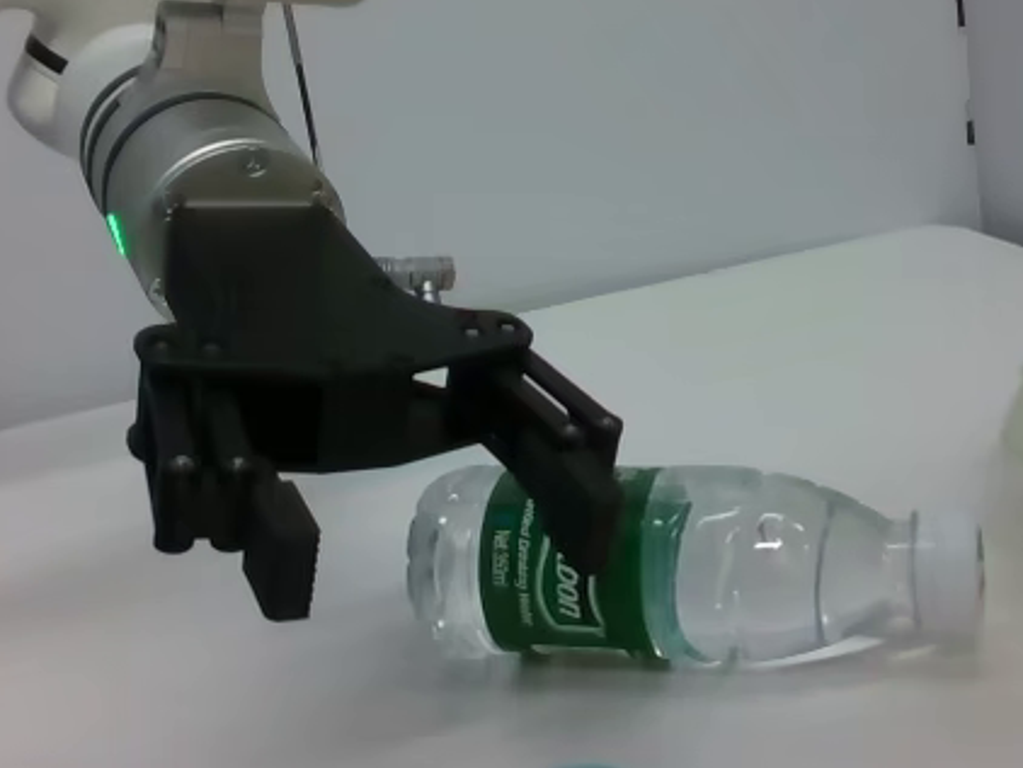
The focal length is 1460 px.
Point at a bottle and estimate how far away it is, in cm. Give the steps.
Position in the image: (738, 563)
Edge pixels: (410, 563), (982, 569)
Apparent size = sqrt((982 - 410)^2 + (569 - 563)^2) = 572 px
Real size: about 17.7 cm
Distance = focal length * real size / apparent size = 1460 * 17.7 / 572 = 45.2 cm
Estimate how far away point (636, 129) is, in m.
0.885
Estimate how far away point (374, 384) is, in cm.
33.1
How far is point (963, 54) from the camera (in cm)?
91.6
